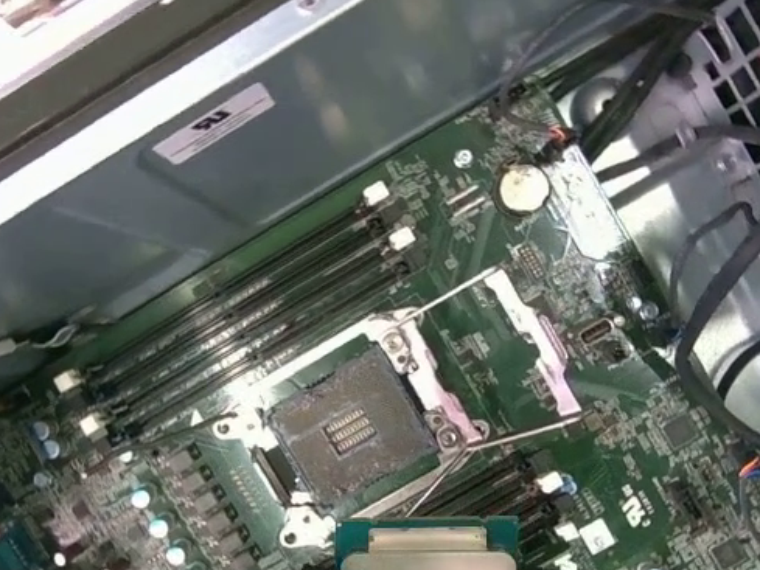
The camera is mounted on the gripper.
(1) Tell me if the chip at [353, 429] would slide into a 40 millimeters opening without touching the sides.
Solution: No
(2) Depth of the green motherboard at [453, 328] from the viewer, in millimetres? Reply in plain English.
Solution: Estimated at 264 millimeters.
(3) From this vantage point, how far off is the chip at [353, 429], in millimetres? Reply in plain English.
Solution: Roughly 263 millimeters.
